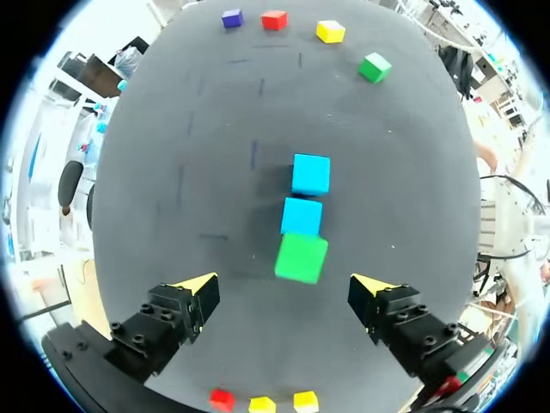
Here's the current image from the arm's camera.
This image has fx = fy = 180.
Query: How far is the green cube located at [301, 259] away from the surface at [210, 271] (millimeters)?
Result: ~112 mm
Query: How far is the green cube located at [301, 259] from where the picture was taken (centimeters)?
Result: Somewhere near 11.3 cm.
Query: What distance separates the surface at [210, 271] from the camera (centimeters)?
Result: About 17.4 cm from the camera.
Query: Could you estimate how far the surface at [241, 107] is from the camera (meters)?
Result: The camera is 0.179 m from the surface at [241, 107].
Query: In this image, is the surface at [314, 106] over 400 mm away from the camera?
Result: no
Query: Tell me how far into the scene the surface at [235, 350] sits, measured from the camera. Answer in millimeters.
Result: 169 mm or so.
